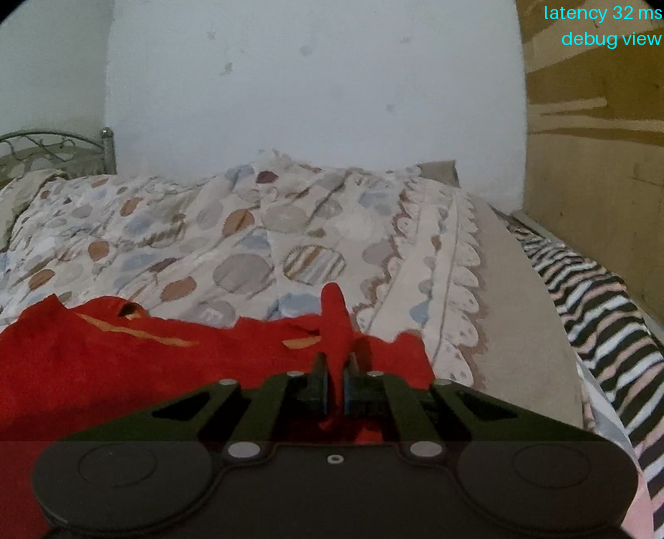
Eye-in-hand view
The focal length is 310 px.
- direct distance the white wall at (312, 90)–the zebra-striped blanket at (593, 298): 131 cm
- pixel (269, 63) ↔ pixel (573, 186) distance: 134 cm
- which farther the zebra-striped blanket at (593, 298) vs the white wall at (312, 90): the white wall
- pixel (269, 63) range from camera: 114 cm
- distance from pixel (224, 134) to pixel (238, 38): 53 cm
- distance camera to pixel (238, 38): 109 cm
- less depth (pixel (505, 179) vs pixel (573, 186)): pixel (573, 186)
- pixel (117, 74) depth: 123 cm
